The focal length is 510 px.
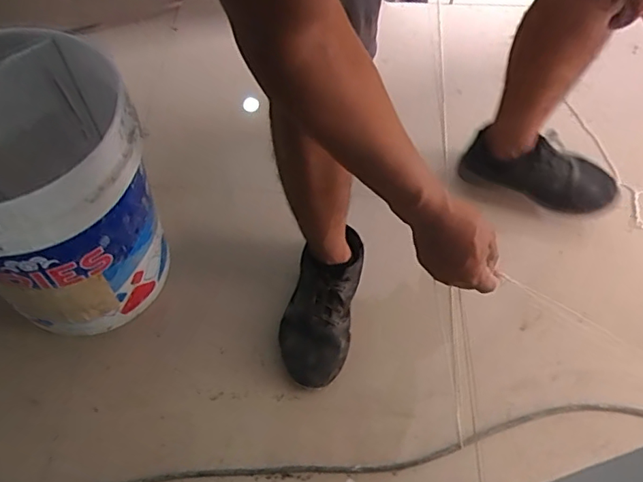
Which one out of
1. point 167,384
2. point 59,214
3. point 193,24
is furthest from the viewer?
point 193,24

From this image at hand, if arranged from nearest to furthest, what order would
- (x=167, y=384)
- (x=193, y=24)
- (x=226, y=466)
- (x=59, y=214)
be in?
(x=59, y=214) → (x=226, y=466) → (x=167, y=384) → (x=193, y=24)

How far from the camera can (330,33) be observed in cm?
39.5

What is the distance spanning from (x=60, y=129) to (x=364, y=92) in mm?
503

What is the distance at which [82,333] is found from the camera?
760 mm

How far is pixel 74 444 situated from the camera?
2.219 ft

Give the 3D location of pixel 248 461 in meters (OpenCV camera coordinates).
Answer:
(-0.102, 0.308, 0.682)

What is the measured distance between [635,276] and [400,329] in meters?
0.629

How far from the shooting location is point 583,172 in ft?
2.956

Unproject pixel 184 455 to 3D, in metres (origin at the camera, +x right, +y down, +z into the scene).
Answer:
(-0.189, 0.296, 0.674)

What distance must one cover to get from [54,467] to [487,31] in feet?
4.205

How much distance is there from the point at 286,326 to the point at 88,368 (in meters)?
0.304

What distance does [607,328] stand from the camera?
2.746ft

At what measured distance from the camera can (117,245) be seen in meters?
0.665

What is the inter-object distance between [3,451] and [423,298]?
1.063 metres

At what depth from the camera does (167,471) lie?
2.171 ft

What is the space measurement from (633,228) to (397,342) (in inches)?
25.48

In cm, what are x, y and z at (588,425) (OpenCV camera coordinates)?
(38.1, 26.8, 73.9)

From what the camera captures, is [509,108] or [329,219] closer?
[329,219]

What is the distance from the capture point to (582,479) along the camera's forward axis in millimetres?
485

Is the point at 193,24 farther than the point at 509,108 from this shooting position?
Yes

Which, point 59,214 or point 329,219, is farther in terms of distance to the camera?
point 329,219

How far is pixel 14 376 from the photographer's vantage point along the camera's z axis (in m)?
0.706
